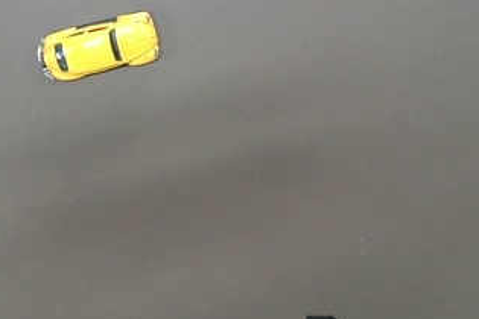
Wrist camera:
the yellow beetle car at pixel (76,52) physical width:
0.045 meters
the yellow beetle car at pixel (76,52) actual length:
0.112 meters
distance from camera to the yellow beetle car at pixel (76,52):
0.525 meters
